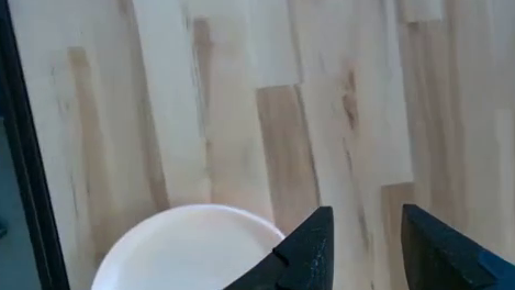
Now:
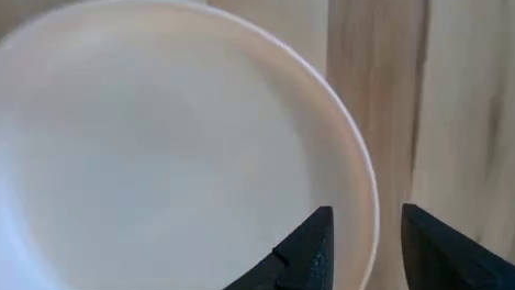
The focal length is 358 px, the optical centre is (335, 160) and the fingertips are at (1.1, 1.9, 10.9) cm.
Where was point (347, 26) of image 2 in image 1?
[280, 195]
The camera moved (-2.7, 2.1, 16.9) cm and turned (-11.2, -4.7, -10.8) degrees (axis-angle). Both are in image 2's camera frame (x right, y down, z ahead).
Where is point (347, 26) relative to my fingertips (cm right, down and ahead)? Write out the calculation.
Match in image 1: (280, 195)
Lens distortion: small
With the camera's turn undone = (280, 195) rotated by (11.2, 4.7, 10.8) degrees = (311, 117)
Disparity in y = 117 - 26 = 91 px
Pixels from centre = 117 - 160 = -43 px
Depth = (focal length × move down - pixels from centre × move ahead) / disparity = (358 × 2.1 - (-43) × 16.9) / 91 = (751.8 - (-726.7)) / 91 = 1478.5 / 91 = 16.2 cm
Right of the camera = (x - centre x) × depth / focal length = (347 - 335) × 16.2 / 358 = 0.5 cm
Down from the camera = (y - centre y) × depth / focal length = (26 - 160) × 16.2 / 358 = -6.1 cm
From the fingertips = (right, down, depth) - fingertips = (0.5, -6.1, 16.2) - (1.1, 1.9, 10.9) = (-0.6, -8.0, 5.3) cm
Would the fingertips close on that exact spot? no
